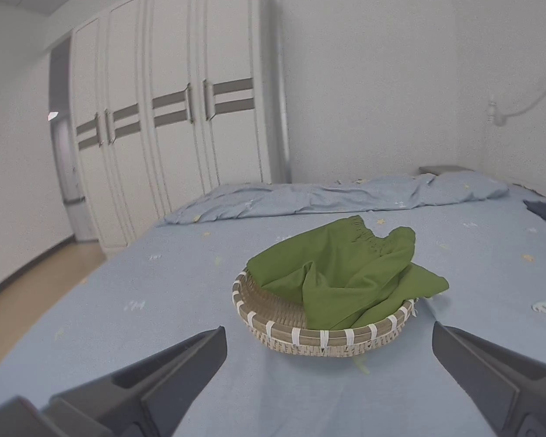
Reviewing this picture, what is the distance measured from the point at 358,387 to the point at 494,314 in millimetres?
262

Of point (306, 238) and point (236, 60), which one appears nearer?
point (306, 238)

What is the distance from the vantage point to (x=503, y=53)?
74.0cm

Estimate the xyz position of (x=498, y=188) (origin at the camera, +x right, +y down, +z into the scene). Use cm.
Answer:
(103.4, -14.7, 71.3)

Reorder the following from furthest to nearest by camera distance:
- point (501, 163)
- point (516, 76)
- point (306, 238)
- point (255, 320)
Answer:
1. point (501, 163)
2. point (516, 76)
3. point (306, 238)
4. point (255, 320)

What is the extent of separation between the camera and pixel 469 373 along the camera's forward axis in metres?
0.048

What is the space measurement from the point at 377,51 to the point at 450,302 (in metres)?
1.945

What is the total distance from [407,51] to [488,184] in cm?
138.1

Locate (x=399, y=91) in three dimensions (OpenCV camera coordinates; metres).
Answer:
(0.983, -1.058, 1.501)

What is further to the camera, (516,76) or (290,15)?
(290,15)

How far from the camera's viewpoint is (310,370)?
265mm

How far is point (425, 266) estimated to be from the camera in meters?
0.417

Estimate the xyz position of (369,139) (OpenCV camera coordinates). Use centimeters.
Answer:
(76.5, -66.0, 168.2)

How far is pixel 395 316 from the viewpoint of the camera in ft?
0.714

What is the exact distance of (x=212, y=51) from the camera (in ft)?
3.950

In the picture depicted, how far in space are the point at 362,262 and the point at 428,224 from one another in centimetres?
43.1

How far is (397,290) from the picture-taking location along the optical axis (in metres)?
0.264

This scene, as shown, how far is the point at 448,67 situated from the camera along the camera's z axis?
132.2cm

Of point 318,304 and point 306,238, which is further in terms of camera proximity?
point 306,238

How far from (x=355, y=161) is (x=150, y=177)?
157.6cm

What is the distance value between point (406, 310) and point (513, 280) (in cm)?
32.6

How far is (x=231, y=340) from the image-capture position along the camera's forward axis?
1.124 ft

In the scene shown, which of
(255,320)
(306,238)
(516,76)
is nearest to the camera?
(255,320)
